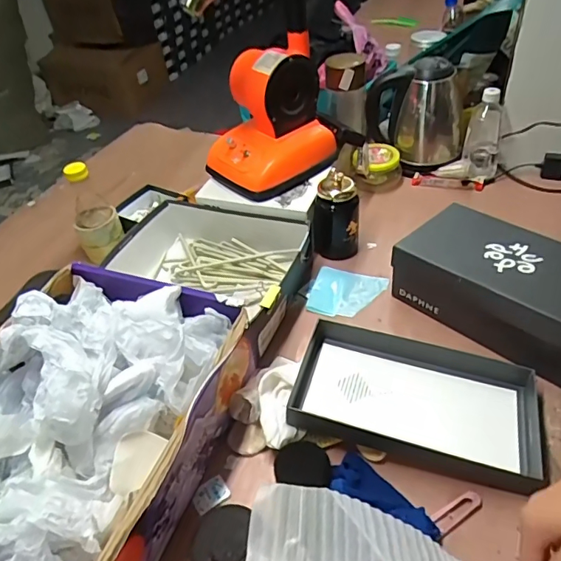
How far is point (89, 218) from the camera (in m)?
0.90
